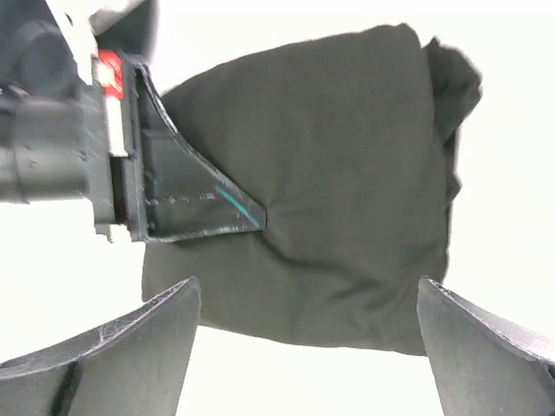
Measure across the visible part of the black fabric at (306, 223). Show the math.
Actual size ≈ 21.4 cm
Edges: (292, 342), (329, 37)
Apparent size = √((329 − 292)² + (342 − 37)²) = 307 px
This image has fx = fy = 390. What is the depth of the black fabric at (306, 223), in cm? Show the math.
Depth = focal length × actual size / apparent size = 390 × 21.4 / 307 = 27.2 cm
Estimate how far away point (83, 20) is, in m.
0.191
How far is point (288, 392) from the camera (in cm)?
31.4
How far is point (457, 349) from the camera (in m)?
0.109
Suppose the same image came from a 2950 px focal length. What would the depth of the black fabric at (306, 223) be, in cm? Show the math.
Depth = focal length × actual size / apparent size = 2950 × 21.4 / 307 = 205.6 cm
